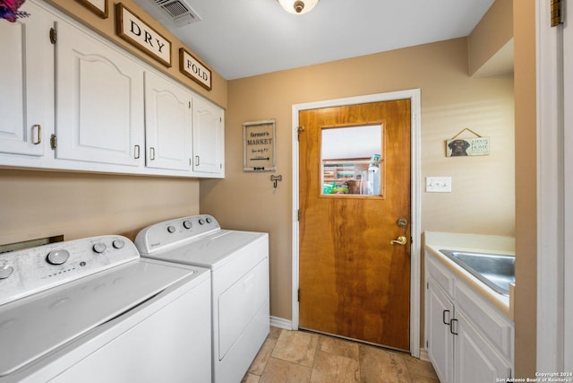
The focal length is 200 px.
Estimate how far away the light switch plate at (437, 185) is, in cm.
155.0
